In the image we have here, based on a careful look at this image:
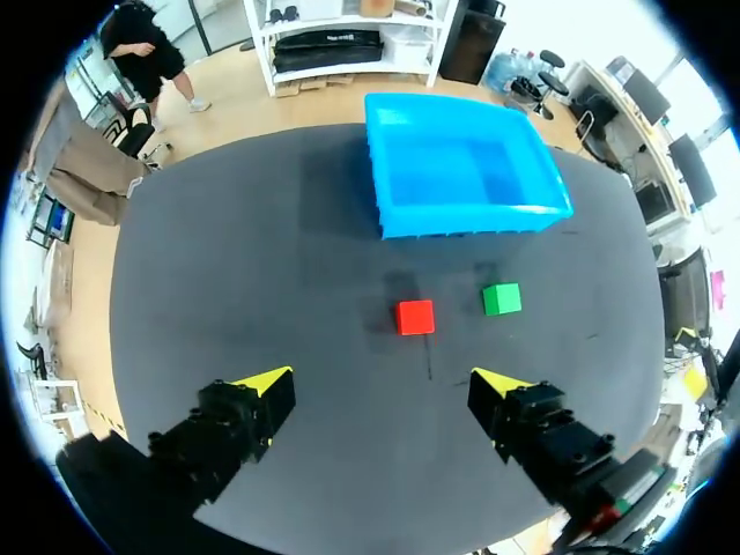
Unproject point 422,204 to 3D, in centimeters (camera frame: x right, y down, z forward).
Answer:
(4.7, -8.9, 26.3)

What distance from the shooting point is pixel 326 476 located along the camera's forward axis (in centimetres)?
19.7

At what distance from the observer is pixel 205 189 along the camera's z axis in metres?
0.251

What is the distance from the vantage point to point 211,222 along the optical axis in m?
0.244

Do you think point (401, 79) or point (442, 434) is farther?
point (401, 79)

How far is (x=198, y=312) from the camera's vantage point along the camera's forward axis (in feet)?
0.716

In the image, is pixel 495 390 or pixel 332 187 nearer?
pixel 495 390

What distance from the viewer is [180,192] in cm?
24.5

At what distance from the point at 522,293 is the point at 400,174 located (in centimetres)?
20.3

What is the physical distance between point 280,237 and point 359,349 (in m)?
0.146

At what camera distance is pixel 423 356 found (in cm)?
23.3

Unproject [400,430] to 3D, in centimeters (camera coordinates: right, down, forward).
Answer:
(2.0, 15.1, 21.5)

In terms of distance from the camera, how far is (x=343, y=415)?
0.214 metres

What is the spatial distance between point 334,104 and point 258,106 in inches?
21.30

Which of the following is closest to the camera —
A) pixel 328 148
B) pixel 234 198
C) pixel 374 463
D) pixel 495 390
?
pixel 495 390

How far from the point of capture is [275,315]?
23.1cm

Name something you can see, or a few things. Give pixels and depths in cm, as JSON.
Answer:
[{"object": "box", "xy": [467, 217], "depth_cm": 20.7}, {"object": "green cube", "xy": [501, 300], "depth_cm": 22.2}, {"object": "red cube", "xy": [416, 316], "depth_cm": 21.5}]

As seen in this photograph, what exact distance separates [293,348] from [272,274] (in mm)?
80
